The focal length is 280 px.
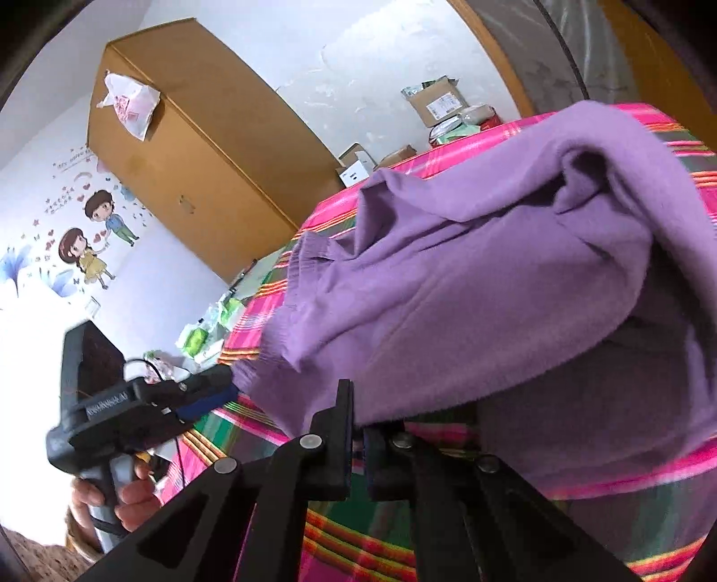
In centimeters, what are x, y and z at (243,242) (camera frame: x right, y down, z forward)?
(-52.8, -33.6, 120.2)

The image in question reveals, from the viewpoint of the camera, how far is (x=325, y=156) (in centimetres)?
124.1

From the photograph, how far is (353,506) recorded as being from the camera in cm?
13.8

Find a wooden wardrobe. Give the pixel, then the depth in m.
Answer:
[188,147], 0.792 m

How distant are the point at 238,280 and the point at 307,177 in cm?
57.7

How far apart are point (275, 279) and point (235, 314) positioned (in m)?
0.428

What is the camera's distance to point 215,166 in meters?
0.856

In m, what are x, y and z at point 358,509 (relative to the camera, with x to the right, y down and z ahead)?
(0.002, 0.118, 0.135)

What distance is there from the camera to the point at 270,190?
0.970 meters

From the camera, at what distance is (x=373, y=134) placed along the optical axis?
1121 mm

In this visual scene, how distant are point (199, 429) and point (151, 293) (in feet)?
4.441

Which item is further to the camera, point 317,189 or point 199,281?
point 199,281

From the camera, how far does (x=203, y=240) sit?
129.4cm

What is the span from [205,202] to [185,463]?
3.662 ft

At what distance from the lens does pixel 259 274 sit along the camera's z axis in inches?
41.19

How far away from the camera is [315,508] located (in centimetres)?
15.2

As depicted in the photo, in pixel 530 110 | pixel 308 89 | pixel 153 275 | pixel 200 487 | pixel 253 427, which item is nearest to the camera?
pixel 200 487

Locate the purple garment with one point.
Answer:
[470, 277]

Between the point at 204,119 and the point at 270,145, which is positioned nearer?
the point at 204,119
